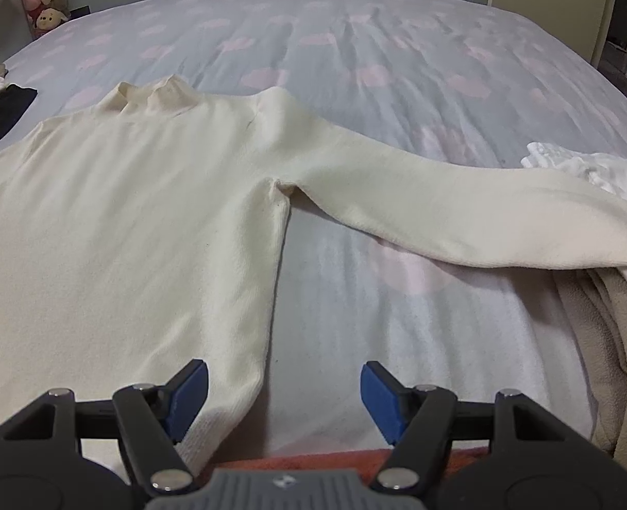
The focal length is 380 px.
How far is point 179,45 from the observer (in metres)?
0.63

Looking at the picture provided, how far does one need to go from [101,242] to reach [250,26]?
0.61m

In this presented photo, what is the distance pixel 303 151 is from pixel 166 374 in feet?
0.83

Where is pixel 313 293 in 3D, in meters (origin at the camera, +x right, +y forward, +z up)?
(0.000, 0.266, -0.026)

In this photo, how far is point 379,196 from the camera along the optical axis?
0.33 m

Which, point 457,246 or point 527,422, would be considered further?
point 457,246

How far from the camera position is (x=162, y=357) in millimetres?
225

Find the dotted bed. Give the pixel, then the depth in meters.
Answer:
(396,58), 0.559 meters

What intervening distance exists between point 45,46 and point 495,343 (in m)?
1.28

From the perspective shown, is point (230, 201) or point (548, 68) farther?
point (548, 68)

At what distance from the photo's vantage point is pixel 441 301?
260 mm

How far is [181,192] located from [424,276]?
0.22 meters

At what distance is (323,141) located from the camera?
389 millimetres

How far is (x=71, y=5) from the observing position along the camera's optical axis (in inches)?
64.37

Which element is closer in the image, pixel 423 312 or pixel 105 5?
pixel 423 312

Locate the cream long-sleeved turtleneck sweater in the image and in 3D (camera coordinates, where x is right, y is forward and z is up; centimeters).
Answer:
(97,218), at (-19.3, 30.8, 3.5)

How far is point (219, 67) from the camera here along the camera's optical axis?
53.7 centimetres

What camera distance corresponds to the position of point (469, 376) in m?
0.22

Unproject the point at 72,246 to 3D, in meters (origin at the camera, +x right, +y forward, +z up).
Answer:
(-0.208, 0.287, 0.010)
